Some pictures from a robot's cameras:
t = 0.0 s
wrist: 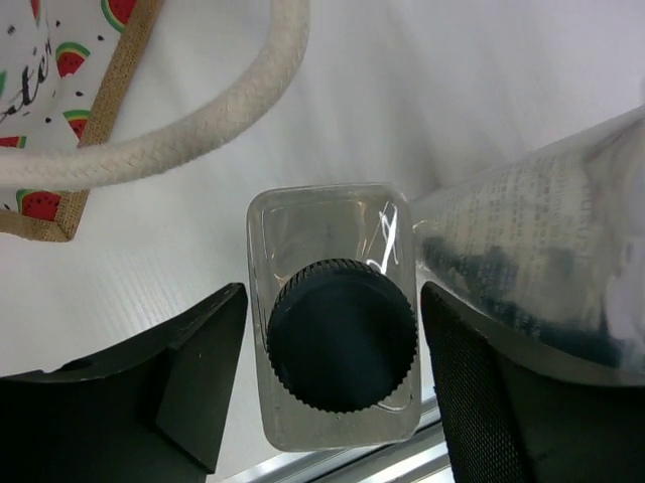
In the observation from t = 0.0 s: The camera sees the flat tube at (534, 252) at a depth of 4.5 in.
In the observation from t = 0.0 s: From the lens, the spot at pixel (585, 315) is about 3.8 in away.
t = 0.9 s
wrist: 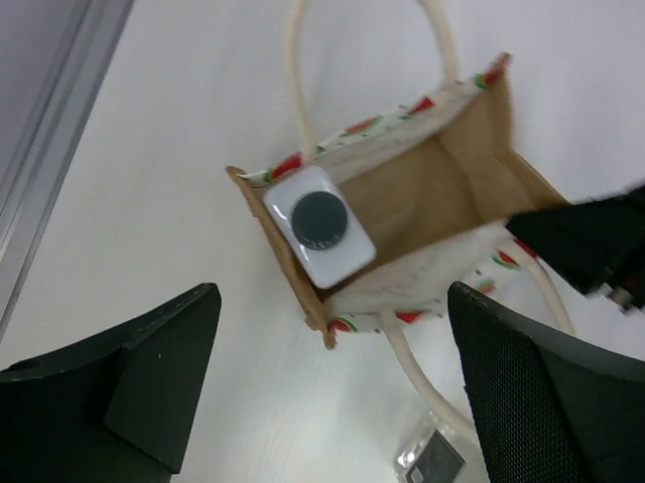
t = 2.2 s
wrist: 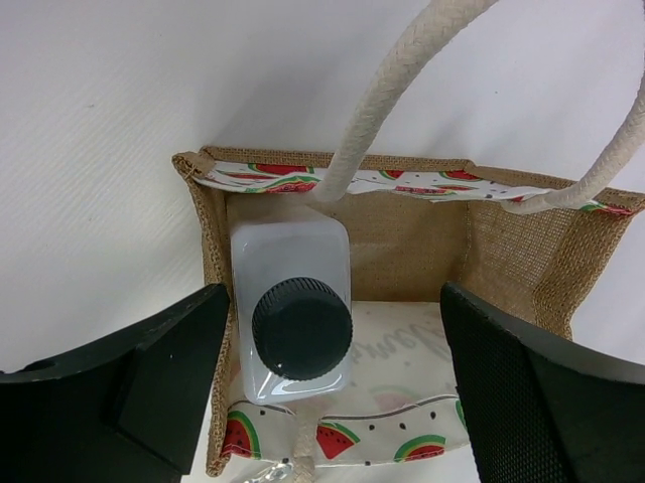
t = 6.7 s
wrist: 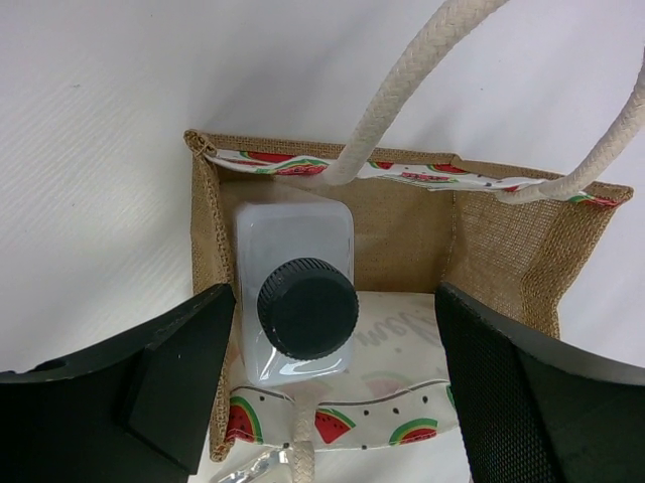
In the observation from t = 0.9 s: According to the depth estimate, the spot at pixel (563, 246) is 10.2 in from the camera.
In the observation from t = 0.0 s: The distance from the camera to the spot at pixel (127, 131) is 10.1 in.
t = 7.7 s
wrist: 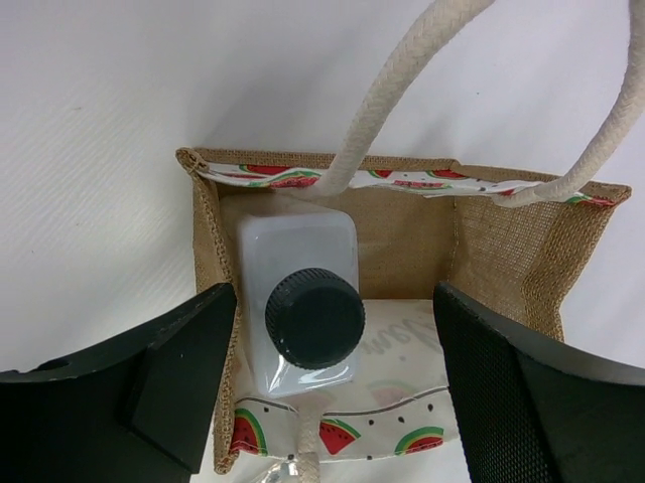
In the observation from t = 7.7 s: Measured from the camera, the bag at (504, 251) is 9.9 in away.
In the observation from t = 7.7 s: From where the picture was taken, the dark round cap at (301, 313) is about 5.3 in away.
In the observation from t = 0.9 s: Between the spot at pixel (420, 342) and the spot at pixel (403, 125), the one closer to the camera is the spot at pixel (403, 125).
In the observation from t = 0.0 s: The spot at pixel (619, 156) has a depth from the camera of 3.6 in.
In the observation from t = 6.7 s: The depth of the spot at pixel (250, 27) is 10.8 in.
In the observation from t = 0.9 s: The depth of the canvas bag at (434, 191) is 16.4 in.
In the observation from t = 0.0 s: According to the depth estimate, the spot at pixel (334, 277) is 3.7 in from the camera.
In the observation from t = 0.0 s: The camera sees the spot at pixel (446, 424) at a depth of 4.6 in.
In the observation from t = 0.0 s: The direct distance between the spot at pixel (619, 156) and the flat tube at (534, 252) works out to 1.3 in.
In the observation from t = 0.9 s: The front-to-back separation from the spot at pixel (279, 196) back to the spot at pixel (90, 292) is 5.8 in.
